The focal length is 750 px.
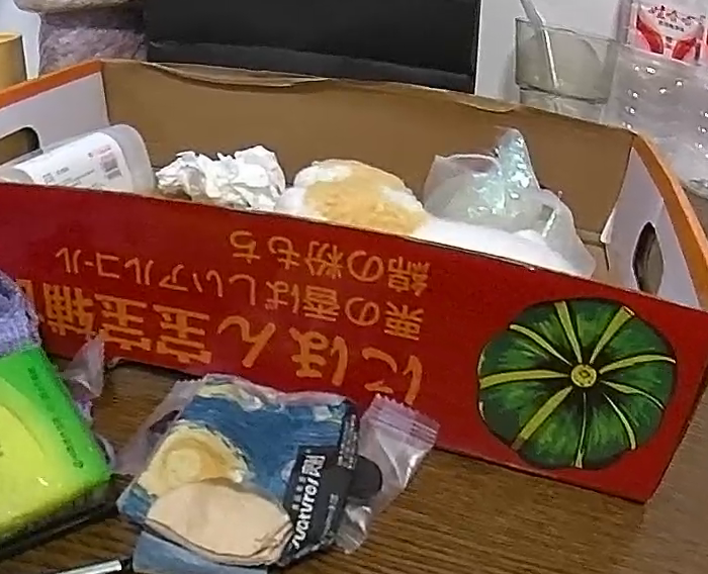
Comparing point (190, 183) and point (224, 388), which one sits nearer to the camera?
point (224, 388)

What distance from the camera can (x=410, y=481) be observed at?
22.3 cm

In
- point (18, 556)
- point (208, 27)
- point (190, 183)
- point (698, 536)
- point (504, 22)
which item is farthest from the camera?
point (504, 22)

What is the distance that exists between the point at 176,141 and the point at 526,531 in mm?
340

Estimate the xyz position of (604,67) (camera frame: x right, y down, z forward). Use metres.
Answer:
(0.214, -0.189, 0.591)

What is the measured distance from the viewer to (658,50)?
548mm

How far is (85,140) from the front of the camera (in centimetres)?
33.6

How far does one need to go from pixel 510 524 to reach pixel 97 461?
121 mm

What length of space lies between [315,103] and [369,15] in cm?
14.9

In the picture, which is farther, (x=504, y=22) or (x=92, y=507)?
(x=504, y=22)

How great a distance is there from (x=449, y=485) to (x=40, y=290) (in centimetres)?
15.4

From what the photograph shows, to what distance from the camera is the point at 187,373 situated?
0.25 meters

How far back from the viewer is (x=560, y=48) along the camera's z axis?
60.3 cm

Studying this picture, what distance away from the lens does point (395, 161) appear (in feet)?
1.43

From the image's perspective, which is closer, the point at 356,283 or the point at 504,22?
the point at 356,283

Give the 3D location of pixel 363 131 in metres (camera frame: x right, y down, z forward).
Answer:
(0.008, -0.090, 0.433)

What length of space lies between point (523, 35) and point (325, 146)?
26.2 cm

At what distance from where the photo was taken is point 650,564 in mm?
205

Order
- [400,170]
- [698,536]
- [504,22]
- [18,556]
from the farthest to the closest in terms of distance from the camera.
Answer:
1. [504,22]
2. [400,170]
3. [698,536]
4. [18,556]

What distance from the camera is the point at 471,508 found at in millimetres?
217

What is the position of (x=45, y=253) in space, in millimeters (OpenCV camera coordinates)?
(-104, -14, 242)

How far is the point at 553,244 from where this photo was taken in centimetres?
30.4

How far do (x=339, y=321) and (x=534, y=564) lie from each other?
9.1 cm
